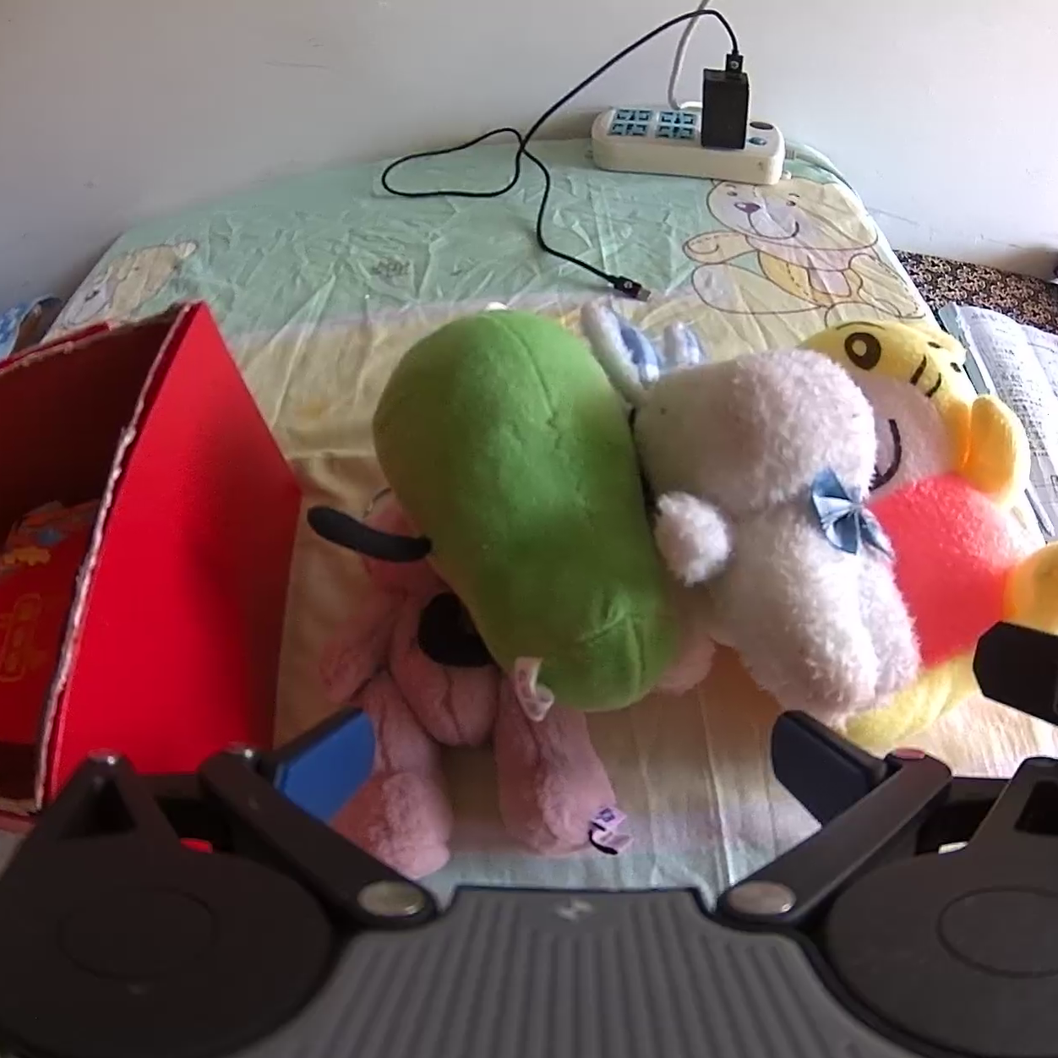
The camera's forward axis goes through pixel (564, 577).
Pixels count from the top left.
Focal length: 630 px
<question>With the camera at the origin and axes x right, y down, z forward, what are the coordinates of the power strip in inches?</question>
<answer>(1.7, -13.9, 17.2)</answer>
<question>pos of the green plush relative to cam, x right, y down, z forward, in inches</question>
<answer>(-0.8, -1.2, 6.5)</answer>
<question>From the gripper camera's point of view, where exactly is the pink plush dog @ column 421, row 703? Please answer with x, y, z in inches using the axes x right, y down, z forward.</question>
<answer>(-2.1, 1.9, 8.1)</answer>
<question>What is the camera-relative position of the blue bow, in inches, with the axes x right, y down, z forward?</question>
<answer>(3.0, -0.4, 6.6)</answer>
